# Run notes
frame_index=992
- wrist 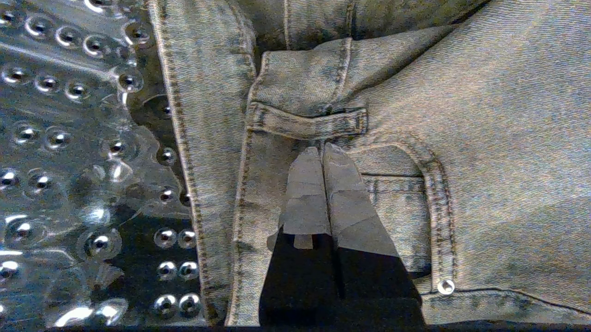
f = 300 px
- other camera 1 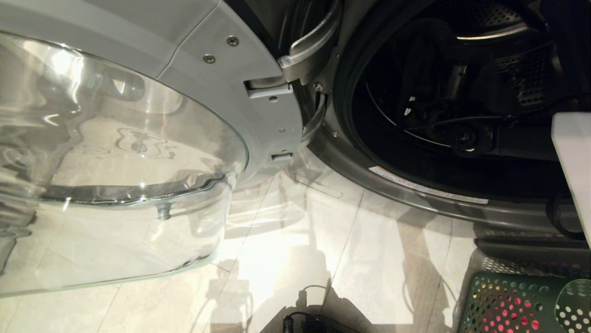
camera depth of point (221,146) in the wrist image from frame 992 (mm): 139
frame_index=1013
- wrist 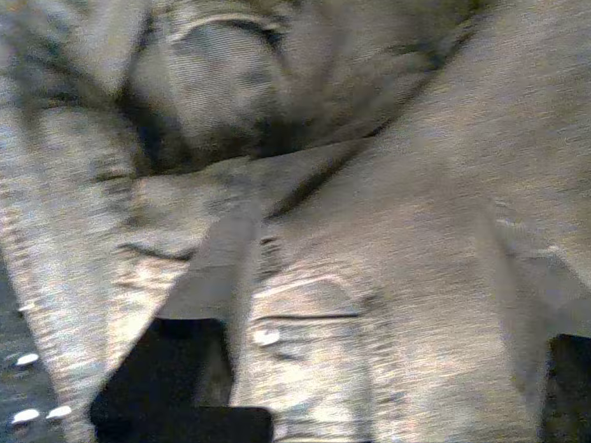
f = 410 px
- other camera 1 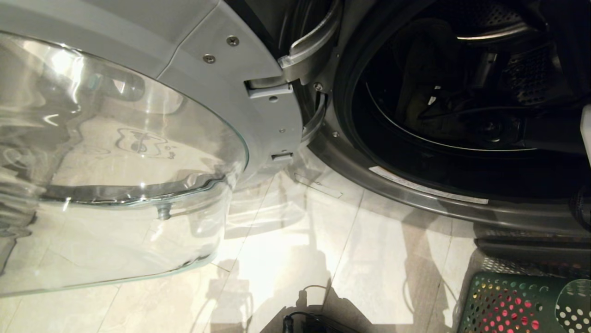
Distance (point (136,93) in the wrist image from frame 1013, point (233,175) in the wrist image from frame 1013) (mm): 71
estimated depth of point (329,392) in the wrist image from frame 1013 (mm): 162
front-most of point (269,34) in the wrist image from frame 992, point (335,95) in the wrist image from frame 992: point (335,95) in the wrist image from frame 992
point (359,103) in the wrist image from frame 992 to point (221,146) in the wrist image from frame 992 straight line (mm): 68
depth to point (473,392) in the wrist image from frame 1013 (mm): 148
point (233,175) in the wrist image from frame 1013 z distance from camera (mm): 150
